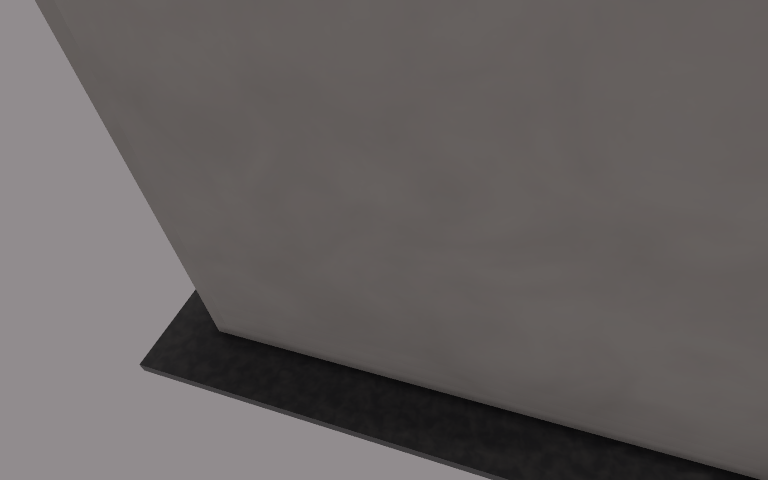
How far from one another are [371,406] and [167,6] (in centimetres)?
143.7

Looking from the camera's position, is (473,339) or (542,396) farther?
(542,396)

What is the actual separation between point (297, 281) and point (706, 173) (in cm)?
116.1

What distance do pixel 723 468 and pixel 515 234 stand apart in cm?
120.7

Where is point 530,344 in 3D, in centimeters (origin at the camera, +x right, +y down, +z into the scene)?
(44.1, 31.4, 140.4)

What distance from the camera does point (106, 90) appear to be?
3.955ft

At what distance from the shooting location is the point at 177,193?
1426mm

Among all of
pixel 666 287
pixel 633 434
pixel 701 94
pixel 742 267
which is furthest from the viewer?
pixel 633 434

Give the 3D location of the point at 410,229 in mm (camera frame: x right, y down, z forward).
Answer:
(69, -27, 1215)

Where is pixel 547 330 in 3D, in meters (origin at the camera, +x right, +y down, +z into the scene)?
(0.466, 0.258, 1.331)

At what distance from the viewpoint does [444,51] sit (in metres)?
0.854

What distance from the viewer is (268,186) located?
127.1 centimetres

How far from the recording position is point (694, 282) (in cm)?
104.7

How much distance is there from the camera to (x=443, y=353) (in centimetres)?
159.6

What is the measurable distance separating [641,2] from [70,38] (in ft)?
4.000

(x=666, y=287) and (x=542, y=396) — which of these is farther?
(x=542, y=396)

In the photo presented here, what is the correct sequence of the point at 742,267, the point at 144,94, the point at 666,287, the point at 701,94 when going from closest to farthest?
1. the point at 701,94
2. the point at 742,267
3. the point at 666,287
4. the point at 144,94

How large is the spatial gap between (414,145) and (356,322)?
2.633 feet

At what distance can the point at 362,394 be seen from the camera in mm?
1812

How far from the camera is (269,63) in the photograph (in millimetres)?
991

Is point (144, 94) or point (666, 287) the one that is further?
point (144, 94)

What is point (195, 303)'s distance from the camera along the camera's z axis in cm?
216.8

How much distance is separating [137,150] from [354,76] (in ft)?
2.494
